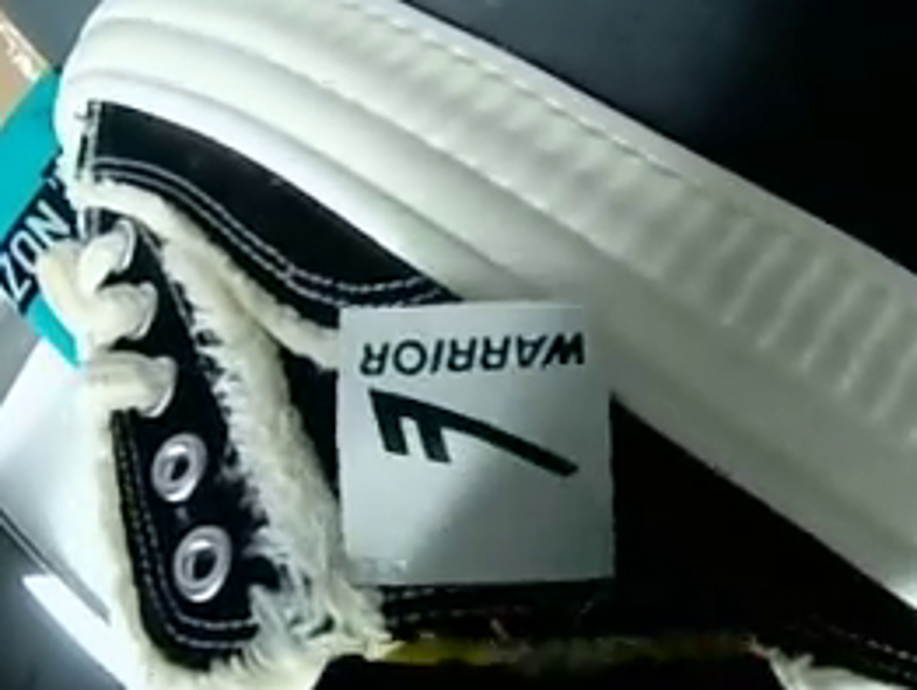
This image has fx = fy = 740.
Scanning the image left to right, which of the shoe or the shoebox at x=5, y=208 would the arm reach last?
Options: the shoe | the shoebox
the shoe
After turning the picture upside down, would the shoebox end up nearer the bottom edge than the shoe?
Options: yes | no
yes
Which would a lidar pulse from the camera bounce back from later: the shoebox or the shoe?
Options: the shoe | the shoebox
the shoebox
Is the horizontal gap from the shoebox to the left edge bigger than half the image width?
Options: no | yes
no
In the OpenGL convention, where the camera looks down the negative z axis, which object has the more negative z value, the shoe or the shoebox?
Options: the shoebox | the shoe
the shoebox
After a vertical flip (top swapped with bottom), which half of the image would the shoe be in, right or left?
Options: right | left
right
